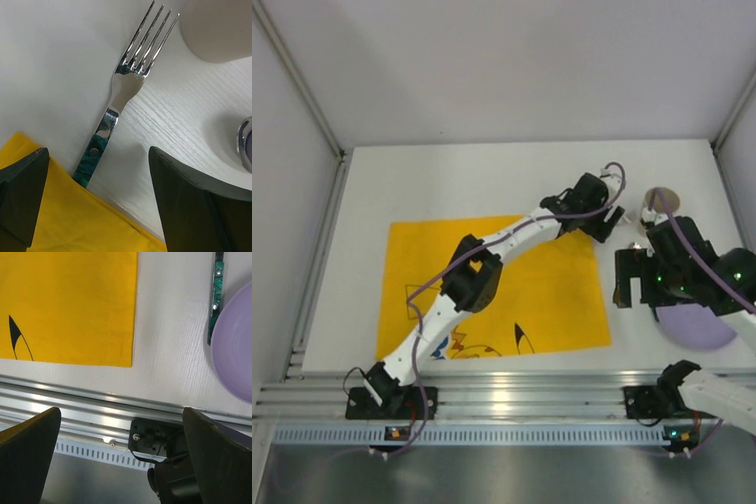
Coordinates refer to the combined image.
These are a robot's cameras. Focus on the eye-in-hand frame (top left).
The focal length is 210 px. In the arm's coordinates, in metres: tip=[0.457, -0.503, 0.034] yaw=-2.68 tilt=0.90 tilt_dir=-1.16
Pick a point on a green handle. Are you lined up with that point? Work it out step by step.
Green handle: at (90, 160)
Where the gripper would land if lowered straight down: (97, 152)
Error right in the image ≈ -0.006 m
Error up in the image ≈ -0.005 m
Image right, in the arm's axes = (cos(yaw), sin(yaw)) = (cos(-2.68), sin(-2.68)) = (-0.895, -0.445)
Image up, in the arm's axes = (-sin(yaw), cos(yaw)) = (0.445, -0.895)
Move = error right × image right + error up × image up = -0.006 × (-0.895, -0.445) + (-0.005) × (0.445, -0.895) = (0.003, 0.007) m
New position = tip + move = (0.457, -0.503) + (0.003, 0.007) = (0.460, -0.496) m
Length of the move = √(0.003² + 0.007²) = 0.008 m
Lined up (within 0.02 m)? 0.008 < 0.02, so yes
